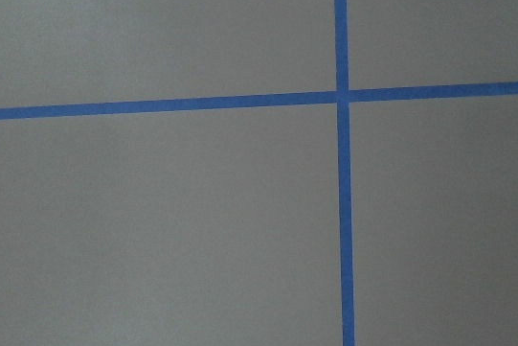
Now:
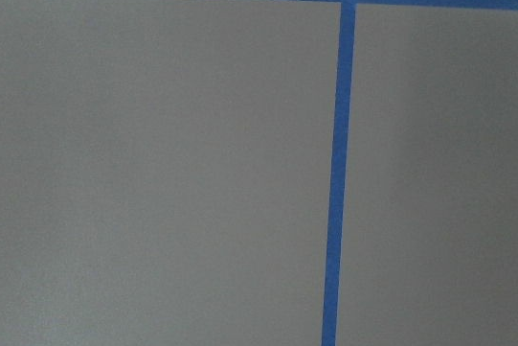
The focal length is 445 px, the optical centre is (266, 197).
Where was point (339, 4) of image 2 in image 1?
[335, 103]
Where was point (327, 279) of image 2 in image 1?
[346, 327]
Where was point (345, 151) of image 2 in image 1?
[351, 219]
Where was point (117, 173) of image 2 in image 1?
[169, 248]
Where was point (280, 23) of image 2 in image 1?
[290, 121]
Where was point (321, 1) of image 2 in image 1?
[321, 101]
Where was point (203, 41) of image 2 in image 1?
[230, 140]
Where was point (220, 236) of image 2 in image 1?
[254, 294]
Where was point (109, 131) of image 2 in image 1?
[162, 215]
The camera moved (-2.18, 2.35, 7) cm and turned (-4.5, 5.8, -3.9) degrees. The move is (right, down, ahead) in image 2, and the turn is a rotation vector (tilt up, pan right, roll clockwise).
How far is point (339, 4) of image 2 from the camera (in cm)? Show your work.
Match in image 1: (335, 103)
Lens distortion: small
With the camera's turn undone = (335, 103) rotated by (4.5, -5.8, 3.9) degrees = (298, 71)
Shift in y = 71 - 4 = 67 px
Pixels from centre = 71 - 197 = -126 px
Depth = (focal length * move down - pixels from centre * move ahead) / shift = (445 * 2.35 - (-126) * 7) / 67 = (1045.75 - (-882)) / 67 = 1927.75 / 67 = 28.8 cm
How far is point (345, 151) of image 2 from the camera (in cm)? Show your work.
Match in image 1: (351, 219)
Lens distortion: small
With the camera's turn undone = (351, 219) rotated by (4.5, -5.8, 3.9) degrees = (304, 188)
Shift in x = 304 - 345 = -41 px
Pixels from centre = 304 - 266 = 38 px
Depth = (focal length * move right - pixels from centre * move ahead) / shift = (445 * (-2.18) - 38 * 7) / (-41) = (-970.1 - 266) / (-41) = -1236.1 / (-41) = 30.1 cm
